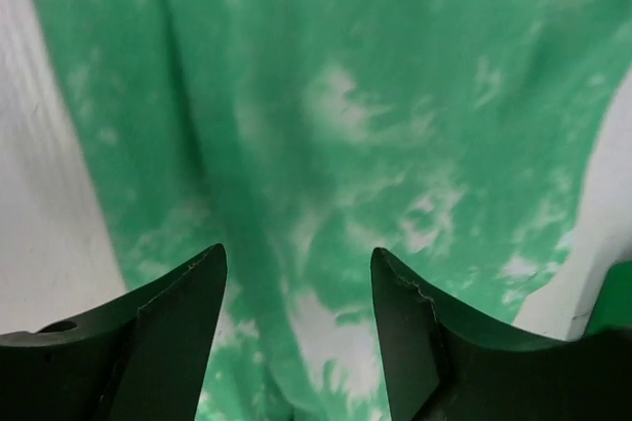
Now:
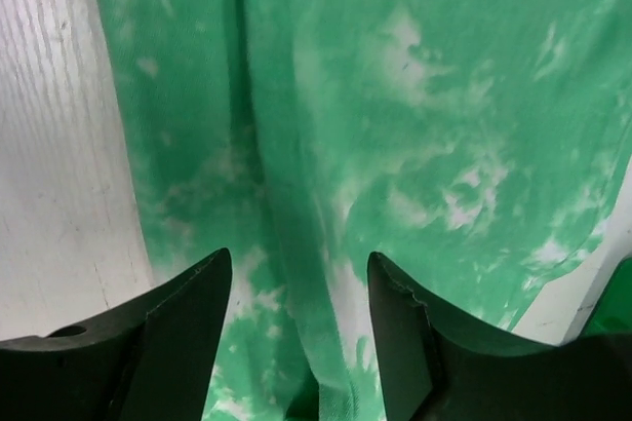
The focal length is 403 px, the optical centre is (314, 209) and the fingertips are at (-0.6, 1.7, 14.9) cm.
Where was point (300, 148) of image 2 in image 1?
[250, 193]
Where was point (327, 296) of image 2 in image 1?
[289, 325]
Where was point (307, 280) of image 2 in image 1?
[268, 312]
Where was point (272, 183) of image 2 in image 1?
[228, 226]
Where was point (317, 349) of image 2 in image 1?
[285, 374]
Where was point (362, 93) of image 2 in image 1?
[306, 139]
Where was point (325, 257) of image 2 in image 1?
[285, 289]
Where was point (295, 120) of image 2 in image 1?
[244, 169]
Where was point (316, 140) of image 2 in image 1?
[266, 184]
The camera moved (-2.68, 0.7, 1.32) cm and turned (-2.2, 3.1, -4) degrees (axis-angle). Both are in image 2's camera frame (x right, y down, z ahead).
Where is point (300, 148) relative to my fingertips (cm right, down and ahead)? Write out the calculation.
Match in image 1: (250, 193)
Lens distortion: small
Corrected for the turn = (250, 193) rotated by (2.2, -3.1, 4) degrees = (229, 172)
Shift in x = 229 - 300 = -71 px
Pixels from centre = 229 - 314 = -85 px
Depth = (focal length * move right - pixels from centre * move ahead) / shift = (403 * (-2.68) - (-85) * 1.32) / (-71) = (-1080.04 - (-112.2)) / (-71) = -967.84 / (-71) = 13.6 cm
Right of the camera = (x - centre x) * depth / focal length = (300 - 314) * 13.6 / 403 = -0.5 cm
Down from the camera = (y - centre y) * depth / focal length = (148 - 209) * 13.6 / 403 = -2.1 cm
From the fingertips = (right, down, depth) - fingertips = (-0.5, -2.1, 13.6) - (-0.6, 1.7, 14.9) = (0.1, -3.8, -1.3) cm
Is that point where the fingertips would close? no
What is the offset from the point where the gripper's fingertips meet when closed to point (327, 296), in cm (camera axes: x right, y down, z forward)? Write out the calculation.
Match in image 1: (289, 325)
Lens distortion: small
Corrected for the turn = (289, 325) rotated by (2.2, -3.1, 4) degrees = (260, 306)
Shift in x = 260 - 327 = -67 px
Pixels from centre = 260 - 314 = -54 px
Depth = (focal length * move right - pixels from centre * move ahead) / shift = (403 * (-2.68) - (-54) * 1.32) / (-67) = (-1080.04 - (-71.28)) / (-67) = -1008.76 / (-67) = 15.1 cm
Right of the camera = (x - centre x) * depth / focal length = (327 - 314) * 15.1 / 403 = 0.5 cm
Down from the camera = (y - centre y) * depth / focal length = (296 - 209) * 15.1 / 403 = 3.3 cm
From the fingertips = (right, down, depth) - fingertips = (0.5, 3.3, 15.1) - (-0.6, 1.7, 14.9) = (1.1, 1.6, 0.2) cm
Is that point where the fingertips would close? maybe
